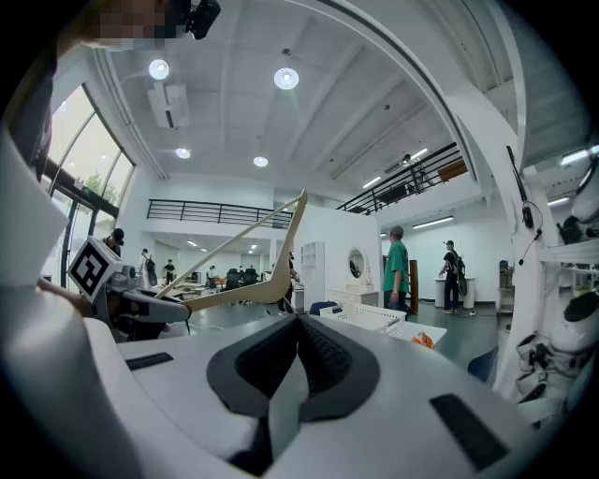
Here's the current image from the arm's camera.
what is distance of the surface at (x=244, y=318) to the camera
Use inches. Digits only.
116.6
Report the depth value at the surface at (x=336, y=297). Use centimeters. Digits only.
248.6
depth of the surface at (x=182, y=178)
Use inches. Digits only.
175.1
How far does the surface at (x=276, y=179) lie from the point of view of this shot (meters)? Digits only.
5.906
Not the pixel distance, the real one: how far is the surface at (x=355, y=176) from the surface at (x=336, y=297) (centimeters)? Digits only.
659.3
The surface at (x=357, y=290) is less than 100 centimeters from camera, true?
no
